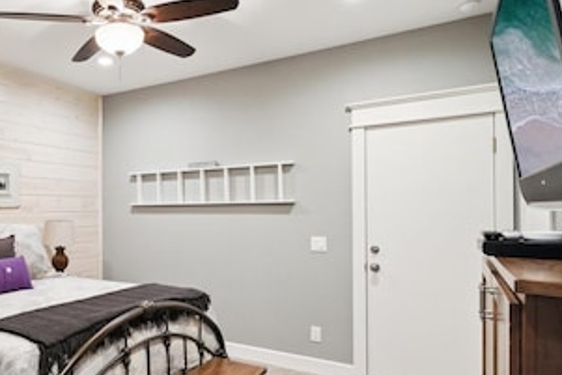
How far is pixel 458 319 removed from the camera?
3.35 meters

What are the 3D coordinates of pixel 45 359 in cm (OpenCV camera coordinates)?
(-90, 66, 146)

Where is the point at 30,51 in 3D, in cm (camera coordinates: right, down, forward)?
(-203, -111, 318)

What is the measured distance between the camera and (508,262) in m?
1.37

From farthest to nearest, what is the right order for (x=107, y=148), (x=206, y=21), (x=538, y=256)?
(x=107, y=148) > (x=206, y=21) > (x=538, y=256)

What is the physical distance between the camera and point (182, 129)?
13.7 feet

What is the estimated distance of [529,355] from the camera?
3.22 ft

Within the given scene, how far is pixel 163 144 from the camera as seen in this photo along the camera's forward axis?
4.25m

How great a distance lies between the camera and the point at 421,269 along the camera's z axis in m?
3.46

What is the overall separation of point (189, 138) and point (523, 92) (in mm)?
2994

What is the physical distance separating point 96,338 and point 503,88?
1845mm

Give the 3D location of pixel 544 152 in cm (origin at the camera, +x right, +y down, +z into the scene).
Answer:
(75, -10, 160)

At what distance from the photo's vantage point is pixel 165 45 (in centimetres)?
250

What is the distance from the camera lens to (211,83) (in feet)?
13.5

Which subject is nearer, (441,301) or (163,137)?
(441,301)

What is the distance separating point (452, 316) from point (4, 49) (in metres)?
3.88

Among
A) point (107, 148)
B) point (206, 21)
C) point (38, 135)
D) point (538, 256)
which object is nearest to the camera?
point (538, 256)

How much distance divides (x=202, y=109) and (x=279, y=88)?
75 centimetres

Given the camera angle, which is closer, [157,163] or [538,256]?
[538,256]

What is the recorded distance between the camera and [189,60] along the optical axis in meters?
3.75

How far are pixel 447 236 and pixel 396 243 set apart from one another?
0.32 meters

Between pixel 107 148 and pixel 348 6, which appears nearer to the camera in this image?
pixel 348 6

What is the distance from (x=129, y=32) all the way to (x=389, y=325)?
108 inches
